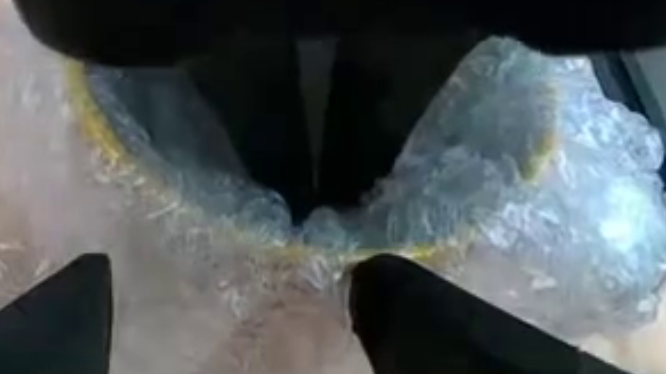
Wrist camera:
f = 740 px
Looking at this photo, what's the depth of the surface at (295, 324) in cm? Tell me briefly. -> That's 11.7 centimetres.
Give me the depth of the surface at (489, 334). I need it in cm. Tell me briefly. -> I'd estimate 8.4 centimetres.
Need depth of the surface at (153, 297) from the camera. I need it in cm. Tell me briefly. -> Looks like 11.4 centimetres.
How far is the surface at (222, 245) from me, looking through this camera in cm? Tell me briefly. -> 10.7 centimetres, roughly.
